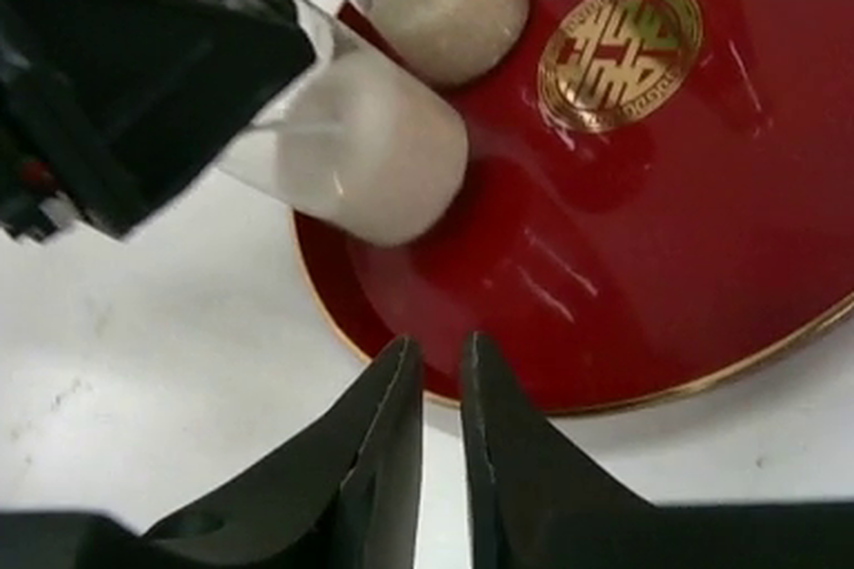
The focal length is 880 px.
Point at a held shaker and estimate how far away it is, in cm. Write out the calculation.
Pixel: (356, 134)
Edge pixels: (254, 186), (356, 35)
Apparent size = √((356 − 254)² + (186 − 35)²) = 182 px
Physical size ≈ 6.5 cm
Depth = focal length × physical size ÷ apparent size = 880 × 6.5 ÷ 182 = 31.4 cm
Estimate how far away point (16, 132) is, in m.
0.209
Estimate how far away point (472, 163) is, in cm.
35.9
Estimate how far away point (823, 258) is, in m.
0.256
